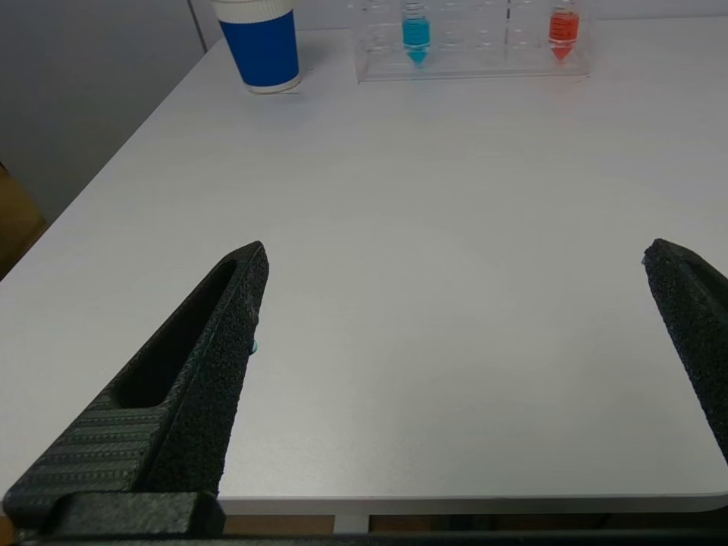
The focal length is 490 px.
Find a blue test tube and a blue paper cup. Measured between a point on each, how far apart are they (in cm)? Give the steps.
Blue test tube: at (412, 32), depth ≈ 49.5 cm
Blue paper cup: at (270, 35), depth ≈ 45.9 cm
Offset across the image ≈ 13.4 cm
Depth offset = 49.5 - 45.9 = 3.6 cm
Straight-line distance = √(offset across the image² + depth offset²) = √(13.4² + 3.6²) = 13.9 cm
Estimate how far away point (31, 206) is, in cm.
167.3
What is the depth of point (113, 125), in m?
0.800
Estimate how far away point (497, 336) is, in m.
0.262
